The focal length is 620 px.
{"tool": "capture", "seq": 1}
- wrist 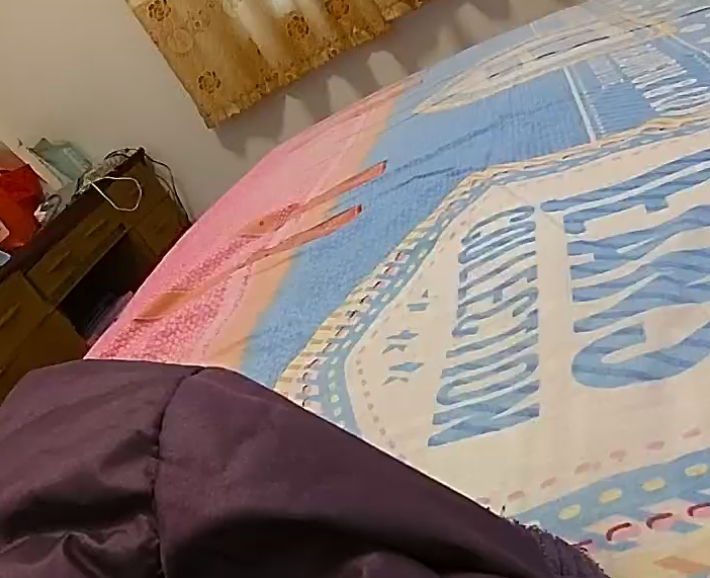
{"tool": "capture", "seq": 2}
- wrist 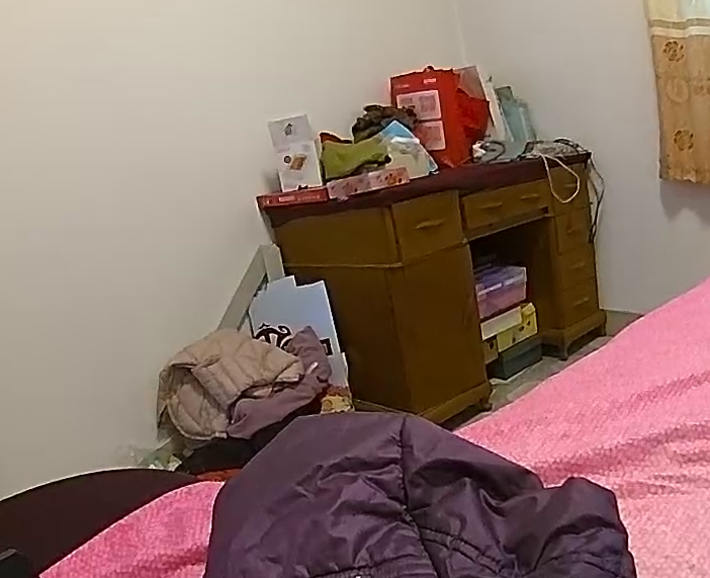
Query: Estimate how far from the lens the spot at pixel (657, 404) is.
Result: 23.1 inches
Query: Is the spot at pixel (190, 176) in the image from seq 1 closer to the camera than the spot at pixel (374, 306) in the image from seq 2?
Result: No
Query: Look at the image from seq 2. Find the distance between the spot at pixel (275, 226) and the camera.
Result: 76.4 inches
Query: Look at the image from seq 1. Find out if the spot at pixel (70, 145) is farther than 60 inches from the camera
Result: Yes
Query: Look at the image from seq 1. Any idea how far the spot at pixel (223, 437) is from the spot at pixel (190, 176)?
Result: 87.4 inches
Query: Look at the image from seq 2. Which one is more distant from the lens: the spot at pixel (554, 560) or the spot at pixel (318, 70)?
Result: The spot at pixel (318, 70)
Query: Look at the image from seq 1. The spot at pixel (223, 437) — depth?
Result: 4.9 inches
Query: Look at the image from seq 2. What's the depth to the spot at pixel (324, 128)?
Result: 81.8 inches
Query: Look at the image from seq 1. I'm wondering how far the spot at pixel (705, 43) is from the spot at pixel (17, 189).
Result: 84.0 inches
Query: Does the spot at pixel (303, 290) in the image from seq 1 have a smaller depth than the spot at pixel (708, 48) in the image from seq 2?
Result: Yes
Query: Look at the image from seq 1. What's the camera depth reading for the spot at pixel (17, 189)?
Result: 77.7 inches
